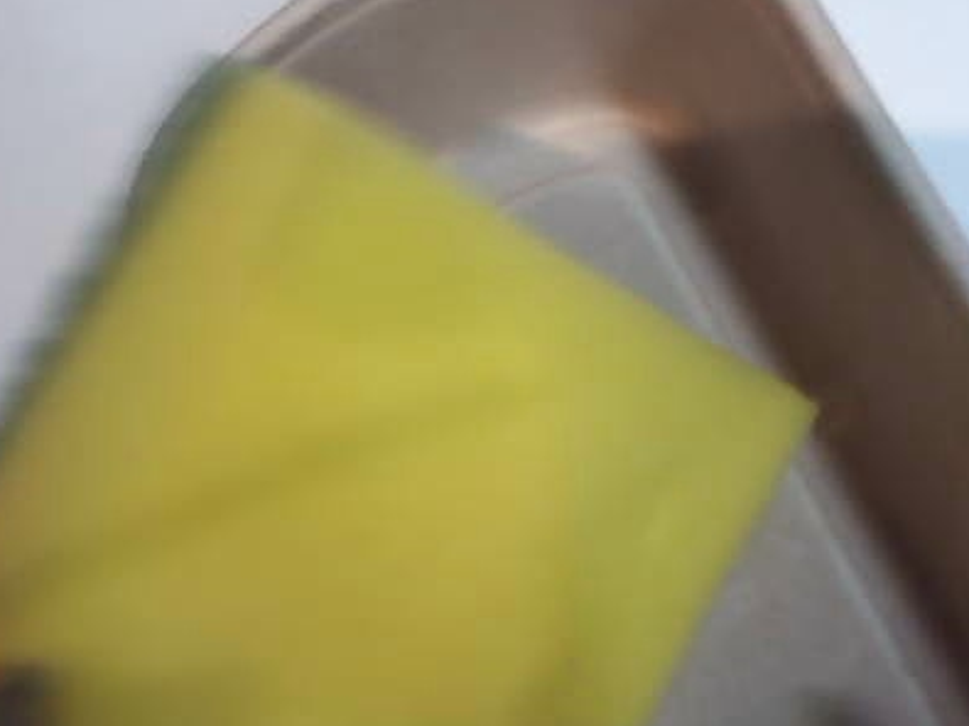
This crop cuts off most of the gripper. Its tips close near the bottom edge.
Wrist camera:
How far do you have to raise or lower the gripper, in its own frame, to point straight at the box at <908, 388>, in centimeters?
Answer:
down: 2.4cm
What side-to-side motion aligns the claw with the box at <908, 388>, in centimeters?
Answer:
right: 6.6cm
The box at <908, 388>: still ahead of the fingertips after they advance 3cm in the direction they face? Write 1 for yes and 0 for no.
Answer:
1
